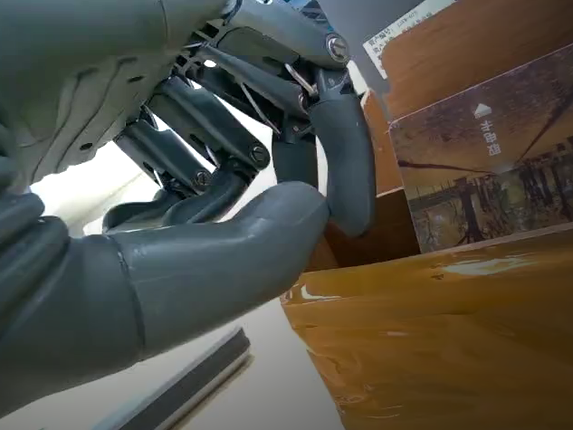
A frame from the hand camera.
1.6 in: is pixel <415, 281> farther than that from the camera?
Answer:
yes
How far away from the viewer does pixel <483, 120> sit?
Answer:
~3.8 in
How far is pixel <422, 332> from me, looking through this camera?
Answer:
~3.8 in
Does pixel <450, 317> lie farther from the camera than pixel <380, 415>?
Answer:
no
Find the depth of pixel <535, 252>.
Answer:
~3.0 in
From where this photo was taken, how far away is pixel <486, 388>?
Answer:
~3.7 in
